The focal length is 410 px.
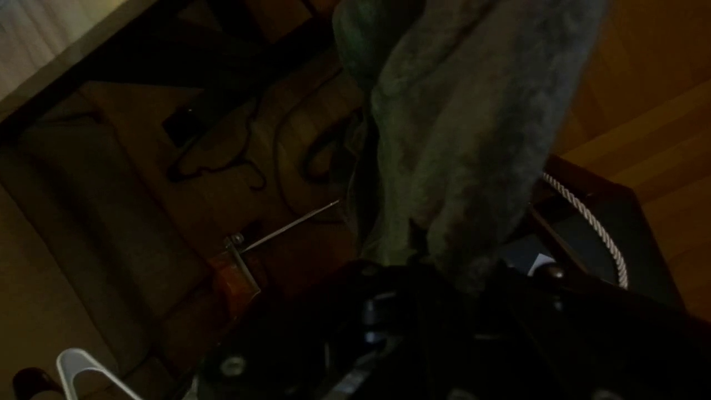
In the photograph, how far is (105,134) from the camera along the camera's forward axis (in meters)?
1.182

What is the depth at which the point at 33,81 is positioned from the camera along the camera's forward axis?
0.410m

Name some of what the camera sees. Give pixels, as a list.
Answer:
- robe (472, 127)

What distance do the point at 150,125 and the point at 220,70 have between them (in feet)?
1.865

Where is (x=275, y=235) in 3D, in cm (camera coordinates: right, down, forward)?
(-24.2, 9.7, 118.8)

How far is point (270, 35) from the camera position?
1030 millimetres

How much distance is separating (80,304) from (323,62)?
0.782 meters

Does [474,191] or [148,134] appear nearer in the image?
[474,191]

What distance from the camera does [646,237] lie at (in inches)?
24.19

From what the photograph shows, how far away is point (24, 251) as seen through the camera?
80.4 cm

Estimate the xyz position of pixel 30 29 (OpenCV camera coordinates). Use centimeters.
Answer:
(-31.1, -16.4, 38.7)

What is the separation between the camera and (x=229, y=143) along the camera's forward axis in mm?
1166

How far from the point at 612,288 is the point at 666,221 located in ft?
3.922

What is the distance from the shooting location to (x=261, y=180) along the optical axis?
1.182m

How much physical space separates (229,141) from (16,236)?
530 millimetres

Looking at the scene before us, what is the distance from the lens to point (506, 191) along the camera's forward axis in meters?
0.107

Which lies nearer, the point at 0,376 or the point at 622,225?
the point at 622,225

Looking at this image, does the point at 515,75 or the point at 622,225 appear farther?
the point at 622,225
